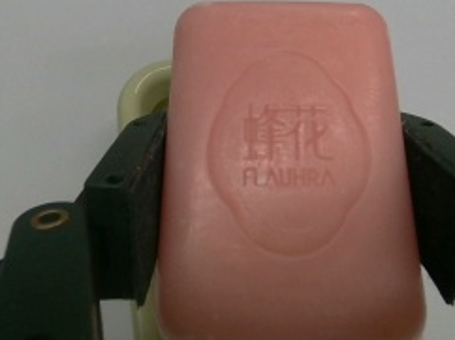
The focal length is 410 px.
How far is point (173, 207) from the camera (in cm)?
7.7
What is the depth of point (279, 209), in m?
0.07
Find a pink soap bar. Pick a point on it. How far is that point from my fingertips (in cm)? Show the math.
Where the fingertips would meet: pixel (272, 141), depth ≈ 11.2 cm
Pink soap bar: pixel (288, 263), depth ≈ 7.1 cm
Forward = object depth - fingertip depth = 7.1 - 11.2 = -4.1 cm
Right of the fingertips ≈ -0.1 cm
Down from the fingertips ≈ 1.9 cm
Straight-line distance = sqrt(forward^2 + right^2 + down^2) = sqrt((-4.1)^2 + (-0.1)^2 + 1.9^2) = 4.5 cm
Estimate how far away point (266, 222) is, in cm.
7.4
